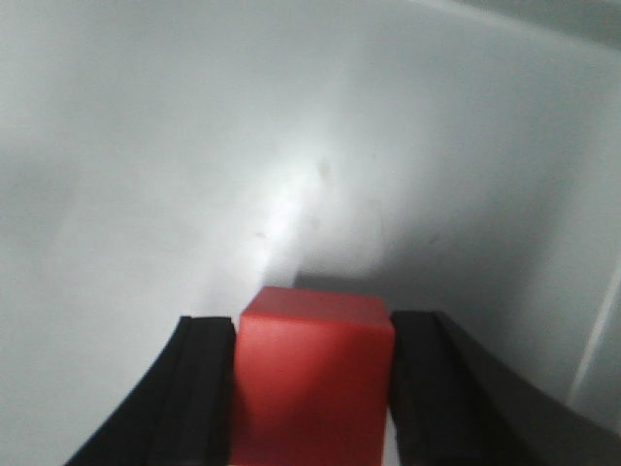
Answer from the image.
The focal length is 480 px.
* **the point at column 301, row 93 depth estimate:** 18.0 cm
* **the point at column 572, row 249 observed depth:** 16.3 cm
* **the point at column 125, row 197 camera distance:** 18.6 cm
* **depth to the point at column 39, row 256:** 19.0 cm
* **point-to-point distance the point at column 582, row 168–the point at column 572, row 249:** 2.7 cm
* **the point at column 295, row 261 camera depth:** 17.9 cm
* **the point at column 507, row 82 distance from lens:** 16.8 cm
